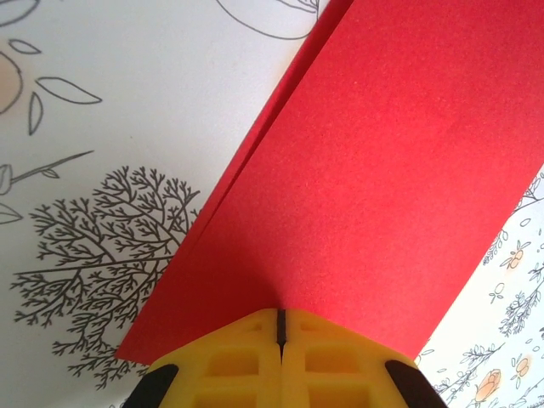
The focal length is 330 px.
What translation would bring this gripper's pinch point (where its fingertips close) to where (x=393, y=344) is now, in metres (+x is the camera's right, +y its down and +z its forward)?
(0.043, 0.018, 0.029)

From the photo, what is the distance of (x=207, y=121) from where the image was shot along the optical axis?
0.075 metres

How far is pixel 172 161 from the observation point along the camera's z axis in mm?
74

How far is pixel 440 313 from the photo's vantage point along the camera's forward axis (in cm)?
13.0

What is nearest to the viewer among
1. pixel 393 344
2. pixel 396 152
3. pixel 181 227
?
pixel 181 227

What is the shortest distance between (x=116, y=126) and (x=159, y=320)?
0.048 m

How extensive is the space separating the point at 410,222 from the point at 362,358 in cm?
5.8

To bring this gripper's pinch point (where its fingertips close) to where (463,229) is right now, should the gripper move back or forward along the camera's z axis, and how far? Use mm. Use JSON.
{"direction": "forward", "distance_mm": 28}

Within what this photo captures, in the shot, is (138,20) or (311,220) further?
(311,220)

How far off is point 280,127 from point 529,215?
12.2cm

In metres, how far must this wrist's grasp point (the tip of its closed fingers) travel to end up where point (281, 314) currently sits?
0.010

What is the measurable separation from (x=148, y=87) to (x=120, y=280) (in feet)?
0.144

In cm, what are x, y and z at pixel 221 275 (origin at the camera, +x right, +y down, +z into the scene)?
(-1.4, 1.9, 8.7)

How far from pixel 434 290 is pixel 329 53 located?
9.4 centimetres

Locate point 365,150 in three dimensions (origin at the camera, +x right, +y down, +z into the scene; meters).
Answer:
(0.026, -0.015, 0.094)

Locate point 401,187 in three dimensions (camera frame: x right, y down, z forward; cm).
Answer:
(4.0, -0.5, 10.4)

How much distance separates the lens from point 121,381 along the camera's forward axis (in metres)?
0.083

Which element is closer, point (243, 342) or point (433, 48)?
point (243, 342)

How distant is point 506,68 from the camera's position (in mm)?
110

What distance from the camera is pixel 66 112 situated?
0.209 ft

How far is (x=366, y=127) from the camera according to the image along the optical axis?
92 mm

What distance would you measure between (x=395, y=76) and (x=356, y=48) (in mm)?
15

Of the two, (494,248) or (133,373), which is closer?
(133,373)

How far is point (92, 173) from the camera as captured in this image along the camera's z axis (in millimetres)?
68

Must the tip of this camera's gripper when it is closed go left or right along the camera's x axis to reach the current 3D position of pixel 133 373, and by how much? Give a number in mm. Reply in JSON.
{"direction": "left", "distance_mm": 38}

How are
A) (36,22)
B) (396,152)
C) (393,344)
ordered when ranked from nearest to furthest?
(36,22)
(396,152)
(393,344)

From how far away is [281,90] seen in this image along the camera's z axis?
8.0 centimetres
